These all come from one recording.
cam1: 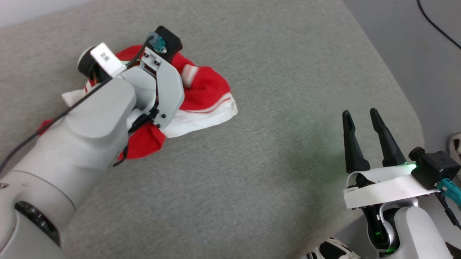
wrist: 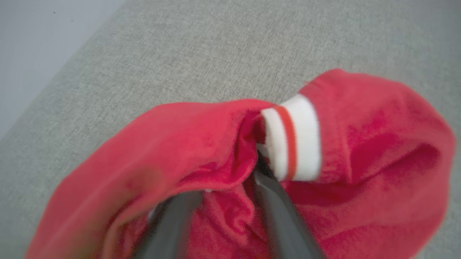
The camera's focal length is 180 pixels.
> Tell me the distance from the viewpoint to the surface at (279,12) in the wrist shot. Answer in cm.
15.7 cm
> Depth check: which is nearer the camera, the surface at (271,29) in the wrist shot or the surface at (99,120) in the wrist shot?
The surface at (99,120) in the wrist shot
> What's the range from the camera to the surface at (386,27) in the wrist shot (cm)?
15.0 cm
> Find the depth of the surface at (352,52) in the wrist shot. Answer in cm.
13.9 cm
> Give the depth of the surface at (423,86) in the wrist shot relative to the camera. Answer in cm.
12.9 cm
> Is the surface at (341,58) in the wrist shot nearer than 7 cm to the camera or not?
No
